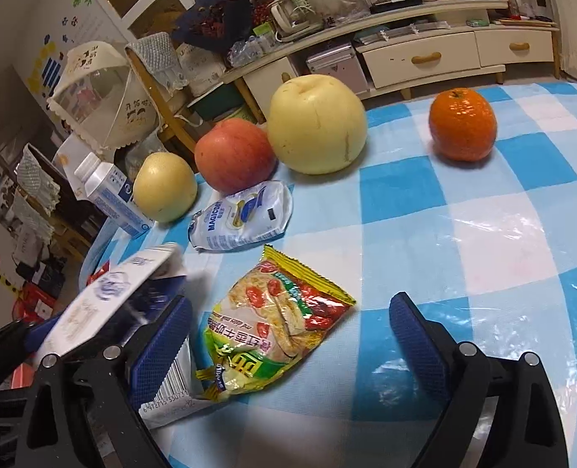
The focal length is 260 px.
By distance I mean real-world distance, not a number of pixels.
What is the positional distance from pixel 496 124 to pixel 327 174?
13.8cm

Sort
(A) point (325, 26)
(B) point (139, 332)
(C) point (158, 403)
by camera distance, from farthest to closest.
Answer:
(A) point (325, 26) > (C) point (158, 403) > (B) point (139, 332)

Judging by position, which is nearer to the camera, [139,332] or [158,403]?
[139,332]

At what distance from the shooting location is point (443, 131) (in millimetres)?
135

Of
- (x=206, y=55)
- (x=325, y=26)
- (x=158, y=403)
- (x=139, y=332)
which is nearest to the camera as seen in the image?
(x=139, y=332)

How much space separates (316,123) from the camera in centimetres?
16.1

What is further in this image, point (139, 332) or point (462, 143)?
point (462, 143)

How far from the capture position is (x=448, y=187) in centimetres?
14.0

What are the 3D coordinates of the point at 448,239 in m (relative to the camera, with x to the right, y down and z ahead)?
(0.087, 0.004, 0.121)

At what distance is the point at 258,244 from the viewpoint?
19.3 cm

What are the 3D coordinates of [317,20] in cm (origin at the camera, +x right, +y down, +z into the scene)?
(12.6, -96.0, 85.5)

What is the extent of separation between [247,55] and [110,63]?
0.67m

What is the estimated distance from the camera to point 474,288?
0.324 feet

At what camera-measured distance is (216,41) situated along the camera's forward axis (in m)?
0.95

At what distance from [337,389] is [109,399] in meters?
0.10

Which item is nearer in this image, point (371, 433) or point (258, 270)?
point (371, 433)

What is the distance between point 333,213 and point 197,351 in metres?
0.13

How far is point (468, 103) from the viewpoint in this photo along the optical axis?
115mm

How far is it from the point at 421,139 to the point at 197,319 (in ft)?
0.73

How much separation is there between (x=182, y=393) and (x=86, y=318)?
0.07 m

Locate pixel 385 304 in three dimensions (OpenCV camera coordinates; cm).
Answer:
(4.9, 3.6, 12.0)

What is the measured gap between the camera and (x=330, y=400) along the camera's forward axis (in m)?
0.10

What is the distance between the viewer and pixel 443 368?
0.06 metres
